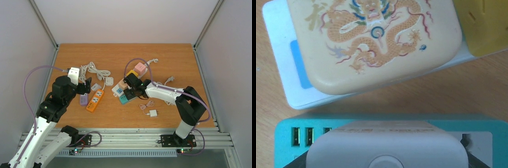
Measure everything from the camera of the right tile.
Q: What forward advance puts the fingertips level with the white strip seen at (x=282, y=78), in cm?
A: It's 3.9 cm.
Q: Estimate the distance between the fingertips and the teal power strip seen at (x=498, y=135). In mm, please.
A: approx 74 mm
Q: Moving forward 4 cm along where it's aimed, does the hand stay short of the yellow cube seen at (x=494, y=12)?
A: nope
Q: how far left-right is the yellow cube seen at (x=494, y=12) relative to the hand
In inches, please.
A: Just about 1.8 in to the right.
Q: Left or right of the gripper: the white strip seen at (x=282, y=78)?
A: left
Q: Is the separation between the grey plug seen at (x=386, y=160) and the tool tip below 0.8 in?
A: nope
